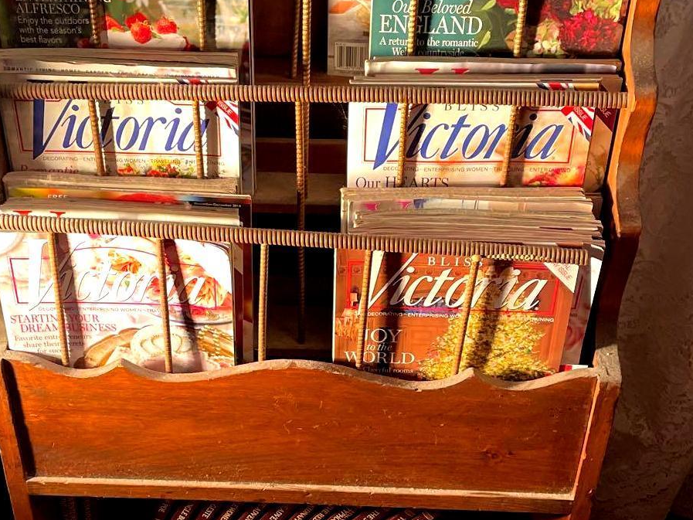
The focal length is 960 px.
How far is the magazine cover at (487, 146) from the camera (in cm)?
103.7
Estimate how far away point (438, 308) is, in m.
1.095
